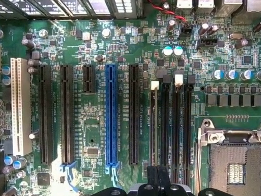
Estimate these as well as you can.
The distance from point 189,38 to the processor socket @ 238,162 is 123 mm.
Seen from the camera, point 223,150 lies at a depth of 182 mm.
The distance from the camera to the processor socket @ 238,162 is 181 mm.
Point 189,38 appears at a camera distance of 187 mm.
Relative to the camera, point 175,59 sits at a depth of 188 mm.
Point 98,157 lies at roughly 193 mm from the camera.
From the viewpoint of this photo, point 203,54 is 186 mm away.
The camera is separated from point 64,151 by 188 mm.
